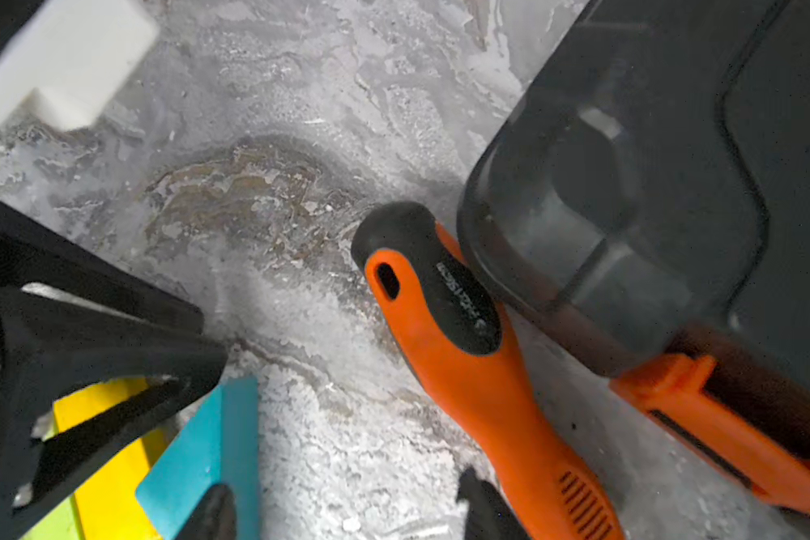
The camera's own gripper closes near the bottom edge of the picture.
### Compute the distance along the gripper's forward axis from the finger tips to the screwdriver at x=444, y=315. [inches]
2.4 in along the approach axis.

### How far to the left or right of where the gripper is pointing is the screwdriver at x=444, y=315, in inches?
Around 1.0 in to the right.

